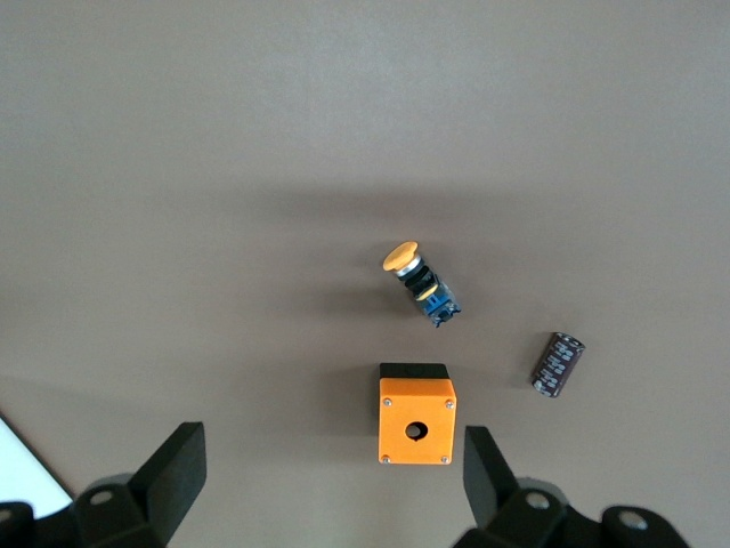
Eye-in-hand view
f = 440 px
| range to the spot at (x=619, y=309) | 0.445 m |
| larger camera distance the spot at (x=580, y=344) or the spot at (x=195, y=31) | the spot at (x=580, y=344) |
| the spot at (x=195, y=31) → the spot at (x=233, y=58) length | 0.037 m |
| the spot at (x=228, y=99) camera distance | 0.389 m |
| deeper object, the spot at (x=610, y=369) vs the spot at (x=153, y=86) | the spot at (x=610, y=369) |
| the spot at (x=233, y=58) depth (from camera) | 0.378 m |
